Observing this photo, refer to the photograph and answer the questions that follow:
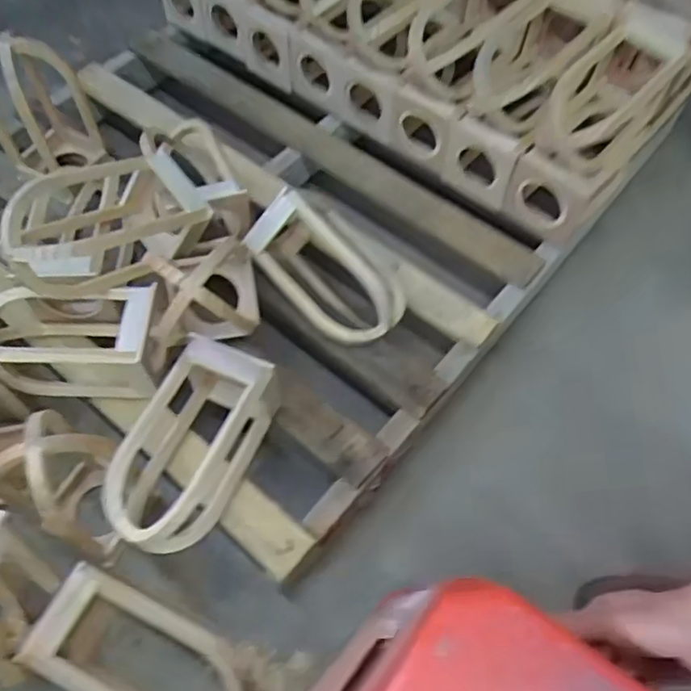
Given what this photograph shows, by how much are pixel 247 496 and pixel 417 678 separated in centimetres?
47.8

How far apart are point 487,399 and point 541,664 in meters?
0.653

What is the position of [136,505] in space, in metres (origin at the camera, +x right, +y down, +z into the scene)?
(-0.281, 0.216, 0.838)

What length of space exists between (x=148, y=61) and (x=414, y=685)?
1393 mm

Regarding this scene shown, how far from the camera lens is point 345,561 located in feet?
2.869

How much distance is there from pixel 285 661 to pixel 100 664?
0.787ft

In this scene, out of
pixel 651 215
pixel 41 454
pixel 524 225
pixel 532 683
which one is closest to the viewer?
pixel 532 683

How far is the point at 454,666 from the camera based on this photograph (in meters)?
0.389

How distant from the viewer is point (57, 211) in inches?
46.50

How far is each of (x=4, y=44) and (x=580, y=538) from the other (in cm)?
118.8

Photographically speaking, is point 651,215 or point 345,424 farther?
point 651,215

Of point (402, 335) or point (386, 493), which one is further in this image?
point (402, 335)

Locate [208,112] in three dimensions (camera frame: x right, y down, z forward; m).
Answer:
(-0.308, -0.524, 1.397)

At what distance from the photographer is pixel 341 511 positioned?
0.840 metres

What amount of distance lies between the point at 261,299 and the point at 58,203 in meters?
0.489

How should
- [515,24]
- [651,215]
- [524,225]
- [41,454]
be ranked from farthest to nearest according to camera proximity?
[651,215], [524,225], [515,24], [41,454]

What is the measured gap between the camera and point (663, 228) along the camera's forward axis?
1.257 meters

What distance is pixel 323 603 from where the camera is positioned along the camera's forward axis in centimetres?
86.1

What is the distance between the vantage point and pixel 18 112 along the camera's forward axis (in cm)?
101.0

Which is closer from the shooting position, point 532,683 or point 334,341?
point 532,683

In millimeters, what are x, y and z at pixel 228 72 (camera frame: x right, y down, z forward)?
(-248, -577, 1311)

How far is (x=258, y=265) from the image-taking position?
97.4 cm

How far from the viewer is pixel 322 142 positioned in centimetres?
118.6
